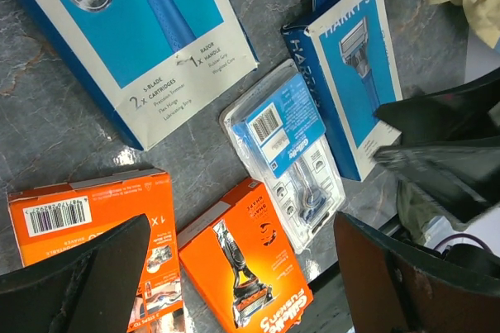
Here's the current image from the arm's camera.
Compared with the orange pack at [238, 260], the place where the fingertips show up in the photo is higher.
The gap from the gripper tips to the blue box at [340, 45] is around 24.0 centimeters.
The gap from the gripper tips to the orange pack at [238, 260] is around 15.9 centimeters.
